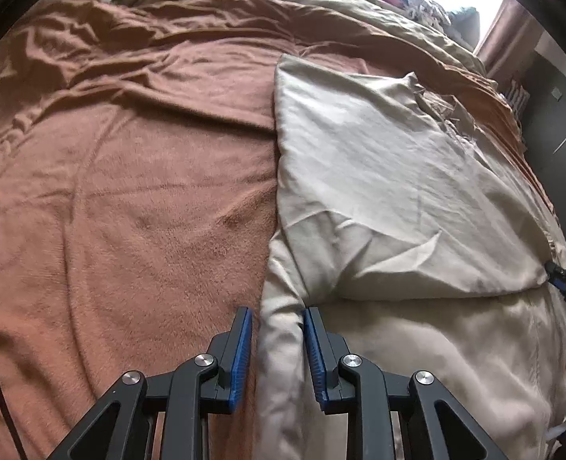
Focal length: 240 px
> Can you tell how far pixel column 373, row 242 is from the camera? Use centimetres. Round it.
14
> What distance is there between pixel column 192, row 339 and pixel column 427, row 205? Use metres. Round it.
0.21
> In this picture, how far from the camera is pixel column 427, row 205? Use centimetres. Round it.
19
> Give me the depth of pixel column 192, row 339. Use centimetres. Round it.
11
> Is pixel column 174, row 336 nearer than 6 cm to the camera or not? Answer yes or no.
No.
